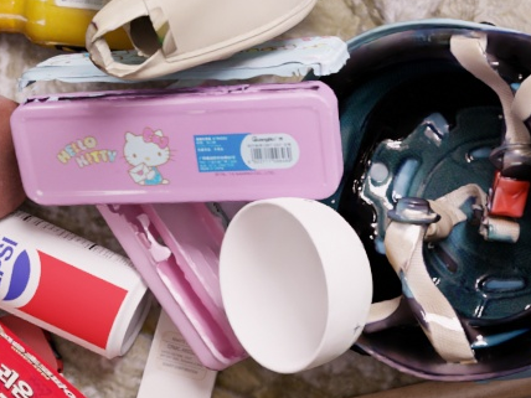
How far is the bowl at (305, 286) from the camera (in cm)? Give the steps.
Edge pixels: (293, 198), (293, 374)
Real size ≈ 10.7 cm
Apparent size = 374 - 198 = 176 px
Focal length ≈ 1140 px
Distance = focal length * real size / apparent size = 1140 * 10.7 / 176 = 69.3 cm
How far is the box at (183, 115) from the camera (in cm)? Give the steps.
Edge pixels: (10, 130), (337, 115)
Real size ≈ 21.5 cm
Apparent size = sqrt((337 - 10)^2 + (130 - 115)^2) = 327 px
Distance = focal length * real size / apparent size = 1140 * 21.5 / 327 = 75.0 cm
